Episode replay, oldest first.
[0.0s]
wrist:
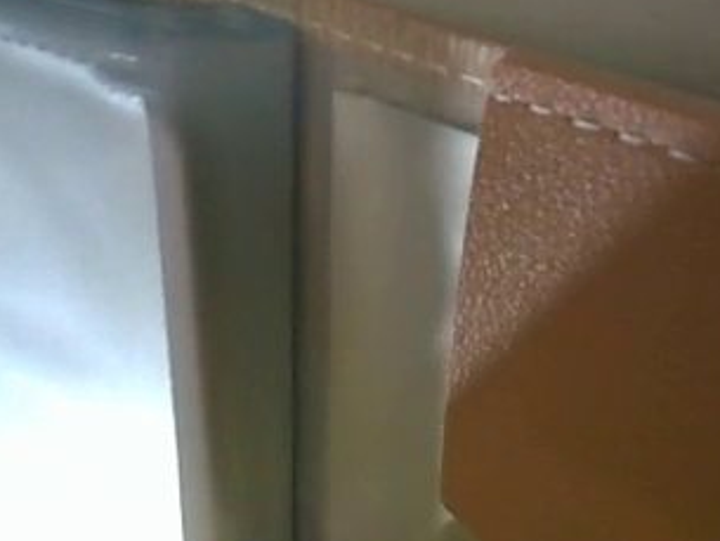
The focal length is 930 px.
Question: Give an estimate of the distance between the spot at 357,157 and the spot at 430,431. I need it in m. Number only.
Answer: 0.025

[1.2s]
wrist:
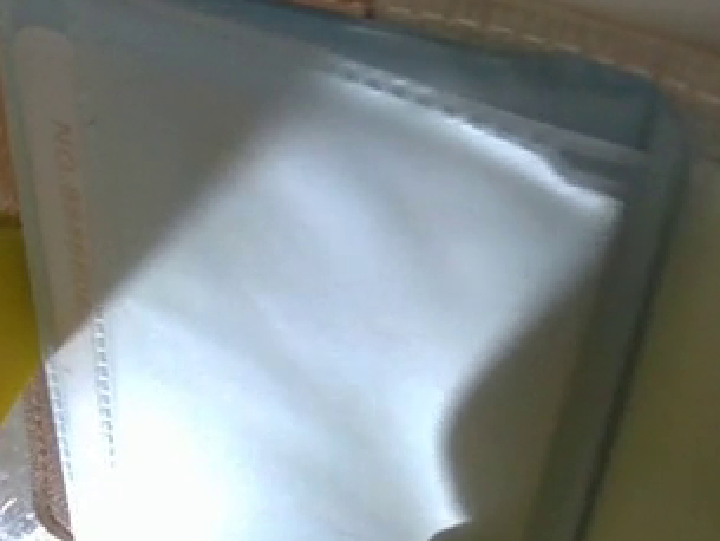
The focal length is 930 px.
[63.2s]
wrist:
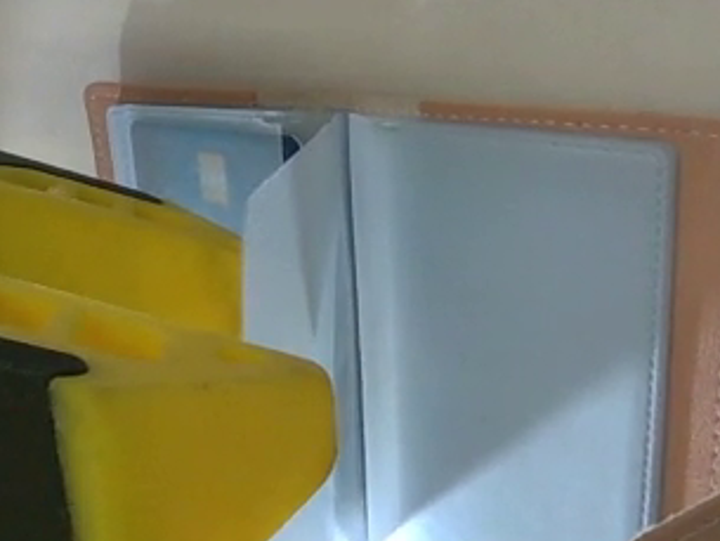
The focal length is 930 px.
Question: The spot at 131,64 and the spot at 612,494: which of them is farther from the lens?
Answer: spot at 131,64

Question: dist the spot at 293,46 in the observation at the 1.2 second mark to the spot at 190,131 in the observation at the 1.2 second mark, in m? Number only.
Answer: 0.017

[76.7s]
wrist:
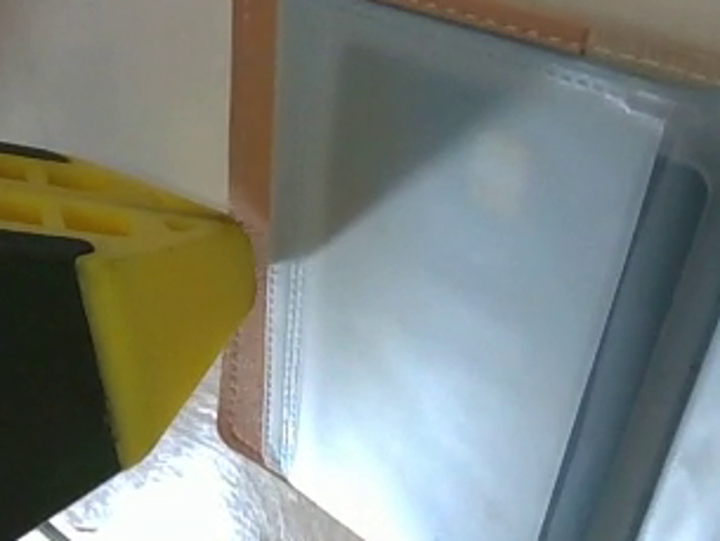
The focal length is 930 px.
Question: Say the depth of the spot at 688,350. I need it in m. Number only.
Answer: 0.117

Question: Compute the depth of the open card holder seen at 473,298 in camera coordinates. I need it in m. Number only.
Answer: 0.133

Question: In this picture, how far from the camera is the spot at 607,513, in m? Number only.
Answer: 0.133

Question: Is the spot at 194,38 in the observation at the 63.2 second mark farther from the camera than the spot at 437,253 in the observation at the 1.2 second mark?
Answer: Yes

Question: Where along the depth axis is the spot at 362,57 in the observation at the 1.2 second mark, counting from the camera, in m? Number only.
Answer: 0.079

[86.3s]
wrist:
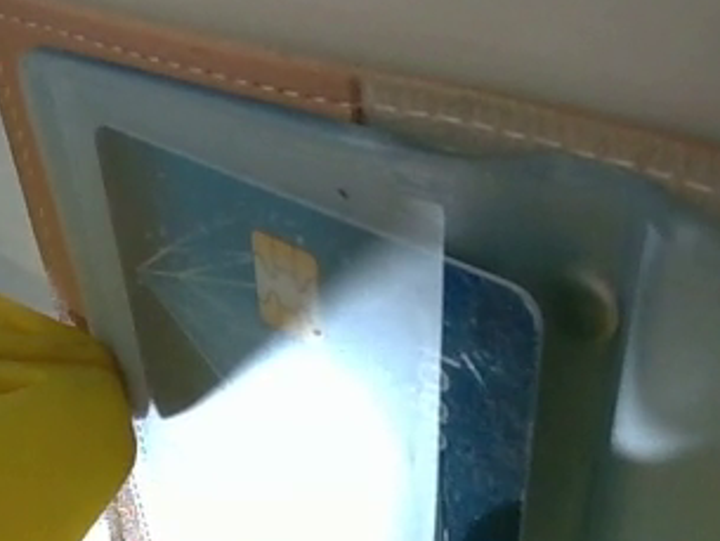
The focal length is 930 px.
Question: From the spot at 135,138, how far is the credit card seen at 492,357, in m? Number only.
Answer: 0.045

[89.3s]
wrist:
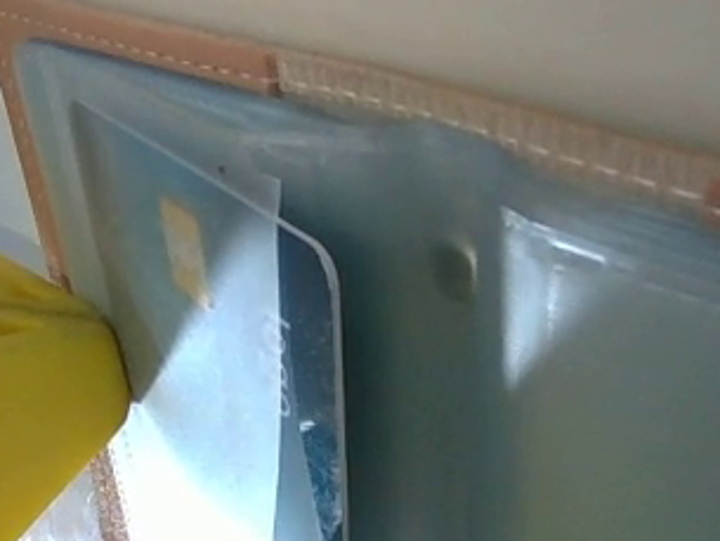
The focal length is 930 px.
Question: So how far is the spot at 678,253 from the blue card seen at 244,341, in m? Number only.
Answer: 0.057

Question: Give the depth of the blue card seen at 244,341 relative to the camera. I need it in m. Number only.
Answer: 0.109

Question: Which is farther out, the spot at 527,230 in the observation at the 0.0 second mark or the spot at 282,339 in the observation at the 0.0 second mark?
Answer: spot at 282,339 in the observation at the 0.0 second mark

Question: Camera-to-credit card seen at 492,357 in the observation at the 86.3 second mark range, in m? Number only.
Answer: 0.079

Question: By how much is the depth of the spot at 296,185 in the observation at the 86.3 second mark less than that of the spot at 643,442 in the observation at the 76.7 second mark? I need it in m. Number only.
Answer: 0.040

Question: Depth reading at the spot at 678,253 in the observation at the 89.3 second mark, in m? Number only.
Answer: 0.067

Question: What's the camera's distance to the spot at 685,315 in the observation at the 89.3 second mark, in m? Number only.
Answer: 0.067

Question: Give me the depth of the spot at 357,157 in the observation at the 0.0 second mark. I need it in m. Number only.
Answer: 0.074

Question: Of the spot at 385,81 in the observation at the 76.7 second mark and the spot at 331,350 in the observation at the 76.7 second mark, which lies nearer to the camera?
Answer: spot at 385,81 in the observation at the 76.7 second mark

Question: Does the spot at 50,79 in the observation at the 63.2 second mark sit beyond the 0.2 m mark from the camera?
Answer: Yes

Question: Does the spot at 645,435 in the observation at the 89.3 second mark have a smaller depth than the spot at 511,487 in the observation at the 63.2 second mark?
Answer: Yes

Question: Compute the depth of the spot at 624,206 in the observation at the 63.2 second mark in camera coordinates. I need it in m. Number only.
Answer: 0.140

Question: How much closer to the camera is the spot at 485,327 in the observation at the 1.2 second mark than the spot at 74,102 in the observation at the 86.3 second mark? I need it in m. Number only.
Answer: 0.020

